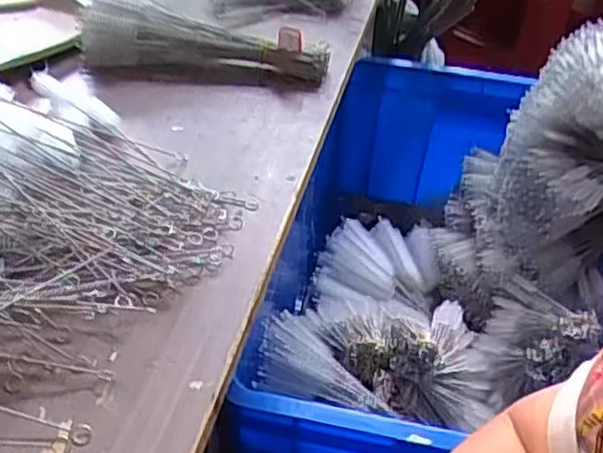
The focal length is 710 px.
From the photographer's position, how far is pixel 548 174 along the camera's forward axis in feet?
2.491

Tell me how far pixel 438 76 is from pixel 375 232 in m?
0.220

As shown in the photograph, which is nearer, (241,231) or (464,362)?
(241,231)

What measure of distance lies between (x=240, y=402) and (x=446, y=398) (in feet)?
0.730

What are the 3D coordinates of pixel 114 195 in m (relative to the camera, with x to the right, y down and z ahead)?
(-0.130, -0.022, 0.490)

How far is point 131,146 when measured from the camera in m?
0.545

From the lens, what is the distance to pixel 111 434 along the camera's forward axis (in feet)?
1.260

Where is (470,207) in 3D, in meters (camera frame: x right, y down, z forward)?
(0.216, -0.025, 0.918)

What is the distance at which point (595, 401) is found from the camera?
0.318 meters

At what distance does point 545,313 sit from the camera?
28.84 inches

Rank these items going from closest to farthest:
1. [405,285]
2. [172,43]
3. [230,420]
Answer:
[230,420] < [172,43] < [405,285]

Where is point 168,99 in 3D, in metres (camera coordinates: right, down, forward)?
(-0.119, -0.114, 0.634)

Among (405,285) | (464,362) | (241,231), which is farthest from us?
(405,285)

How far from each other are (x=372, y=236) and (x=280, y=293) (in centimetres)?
15.8

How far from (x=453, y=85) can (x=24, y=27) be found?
54.3cm

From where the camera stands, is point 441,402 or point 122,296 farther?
point 441,402

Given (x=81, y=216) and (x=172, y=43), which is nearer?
(x=81, y=216)

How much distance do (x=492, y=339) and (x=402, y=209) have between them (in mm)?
346

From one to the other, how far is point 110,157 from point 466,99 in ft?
1.944

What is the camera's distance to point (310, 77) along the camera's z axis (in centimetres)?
65.5

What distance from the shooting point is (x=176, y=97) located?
0.637 m

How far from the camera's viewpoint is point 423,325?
753mm

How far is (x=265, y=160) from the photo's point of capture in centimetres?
57.1
